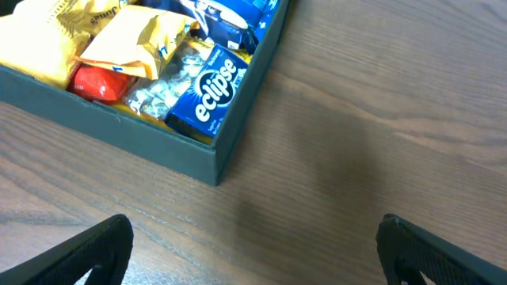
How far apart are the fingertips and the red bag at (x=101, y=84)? 161 millimeters.
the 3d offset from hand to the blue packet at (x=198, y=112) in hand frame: 36 millimeters to the left, 18 millimeters up and 92 millimeters forward.
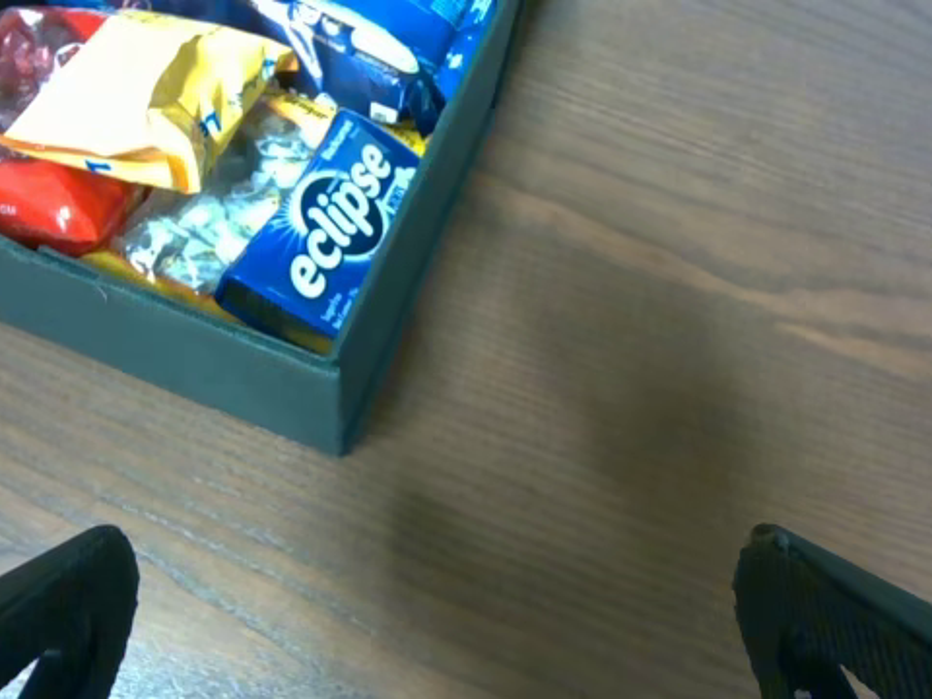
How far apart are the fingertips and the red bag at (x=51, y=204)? 163 millimeters.
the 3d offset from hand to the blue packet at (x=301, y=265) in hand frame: 35 millimeters to the left, 20 millimeters up and 94 millimeters forward.
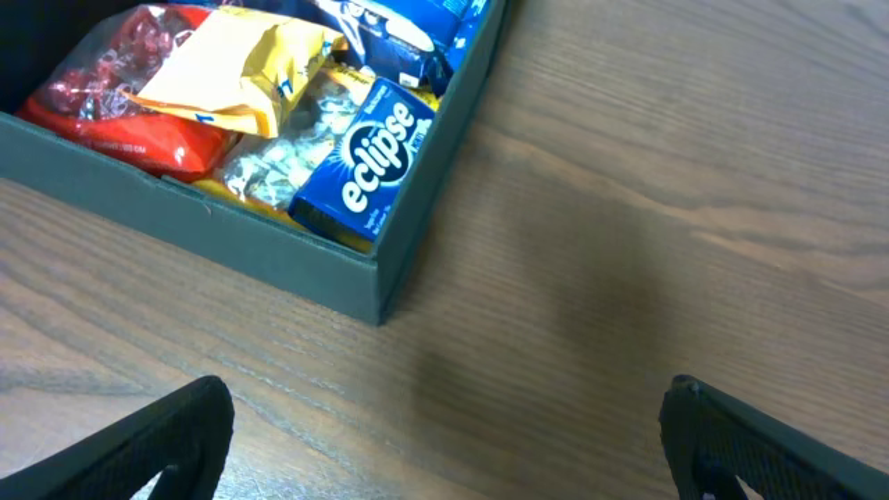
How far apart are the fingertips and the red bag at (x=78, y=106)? 214 millimeters.
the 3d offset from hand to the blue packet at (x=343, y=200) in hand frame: 37 millimeters to the left, 17 millimeters up and 90 millimeters forward.
